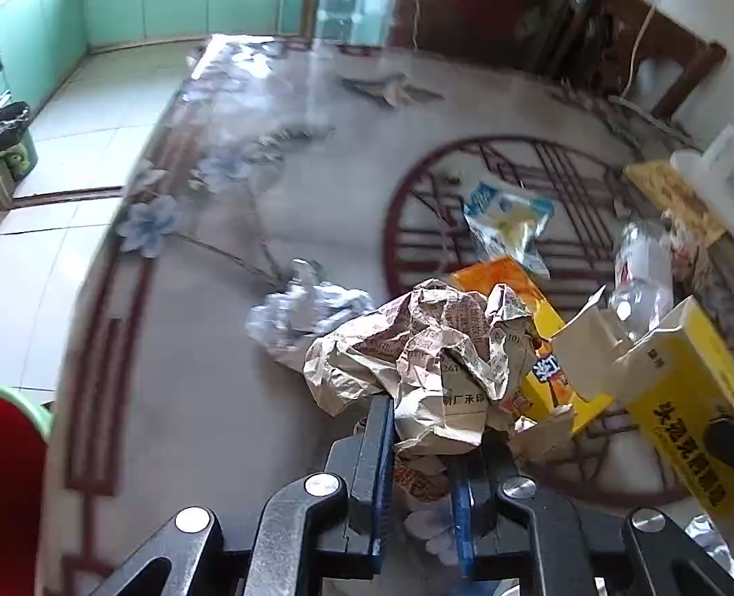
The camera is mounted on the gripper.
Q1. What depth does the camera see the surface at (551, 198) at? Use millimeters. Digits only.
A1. 415

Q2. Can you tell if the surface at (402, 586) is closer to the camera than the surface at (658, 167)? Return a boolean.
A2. true

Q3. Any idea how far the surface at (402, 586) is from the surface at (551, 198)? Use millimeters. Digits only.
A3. 390

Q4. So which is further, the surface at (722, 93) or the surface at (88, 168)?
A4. surface at (88, 168)

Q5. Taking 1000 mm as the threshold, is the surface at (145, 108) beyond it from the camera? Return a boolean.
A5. true

